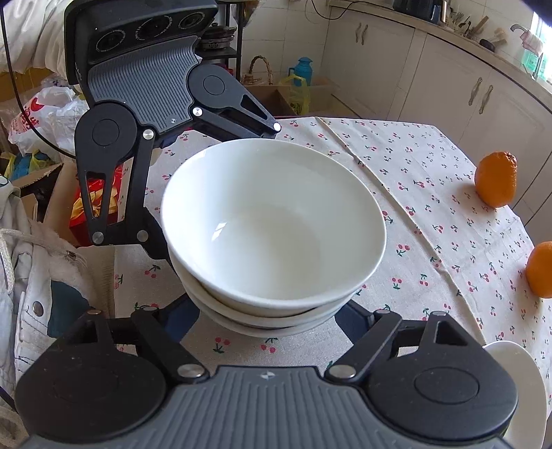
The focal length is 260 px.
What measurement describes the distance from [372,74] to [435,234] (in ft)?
4.541

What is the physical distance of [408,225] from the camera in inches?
9.87

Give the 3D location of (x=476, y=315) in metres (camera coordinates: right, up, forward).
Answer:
(0.215, -0.080, 0.190)

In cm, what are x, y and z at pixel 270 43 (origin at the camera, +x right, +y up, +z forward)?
(2.2, 129.4, 135.9)

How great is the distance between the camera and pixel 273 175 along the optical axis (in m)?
0.147

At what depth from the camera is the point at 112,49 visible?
9.4 centimetres

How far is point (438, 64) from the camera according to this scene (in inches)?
29.81

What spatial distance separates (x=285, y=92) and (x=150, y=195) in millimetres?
993

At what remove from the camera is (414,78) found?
0.926m

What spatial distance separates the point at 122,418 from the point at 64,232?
22.42 inches

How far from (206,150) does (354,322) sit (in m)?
0.110

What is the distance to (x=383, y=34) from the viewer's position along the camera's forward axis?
0.959 meters

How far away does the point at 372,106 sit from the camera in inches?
50.70

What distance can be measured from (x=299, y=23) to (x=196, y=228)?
1.845m

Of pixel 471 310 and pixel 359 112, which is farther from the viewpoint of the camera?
pixel 359 112

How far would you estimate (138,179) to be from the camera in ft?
0.450

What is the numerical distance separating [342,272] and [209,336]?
104mm

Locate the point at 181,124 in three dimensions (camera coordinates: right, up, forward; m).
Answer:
(-0.057, 0.074, 0.152)

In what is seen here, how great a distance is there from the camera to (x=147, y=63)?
0.128 metres

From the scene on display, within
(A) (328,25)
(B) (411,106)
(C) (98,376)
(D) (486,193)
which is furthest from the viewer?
(A) (328,25)

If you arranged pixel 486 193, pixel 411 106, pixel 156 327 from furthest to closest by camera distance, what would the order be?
pixel 411 106 → pixel 486 193 → pixel 156 327

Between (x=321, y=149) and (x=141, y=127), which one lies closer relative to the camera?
(x=141, y=127)
